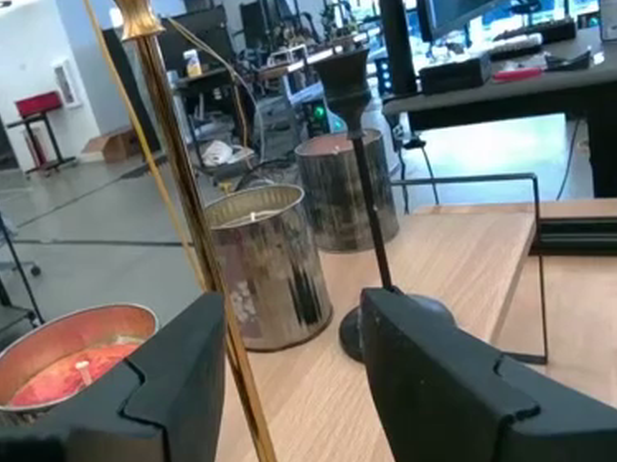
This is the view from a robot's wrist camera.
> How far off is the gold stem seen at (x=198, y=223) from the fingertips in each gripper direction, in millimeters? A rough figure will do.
Left 22 mm, up 1 mm, forward 46 mm
